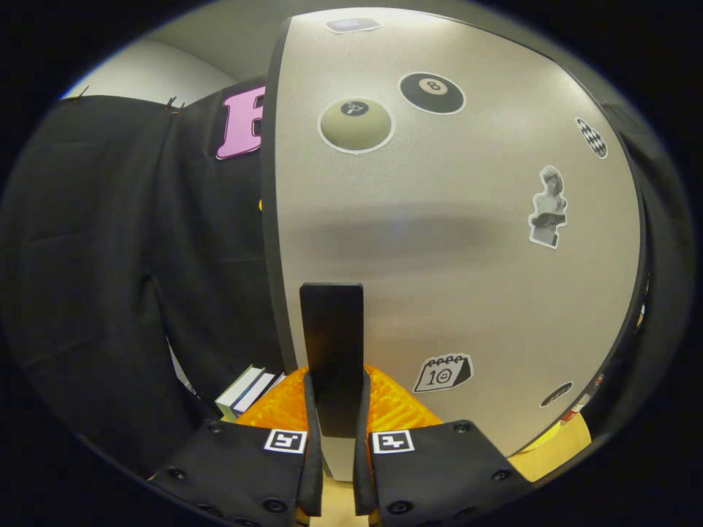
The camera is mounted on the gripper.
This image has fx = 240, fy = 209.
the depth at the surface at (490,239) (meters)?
Around 0.128 m.

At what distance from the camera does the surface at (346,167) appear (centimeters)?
I'd estimate 12.9 cm.

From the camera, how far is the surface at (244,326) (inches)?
Roughly 25.8 in.

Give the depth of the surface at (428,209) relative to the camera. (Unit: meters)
About 0.129 m from the camera.

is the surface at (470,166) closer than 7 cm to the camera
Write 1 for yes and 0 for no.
0

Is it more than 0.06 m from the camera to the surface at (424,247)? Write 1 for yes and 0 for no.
1

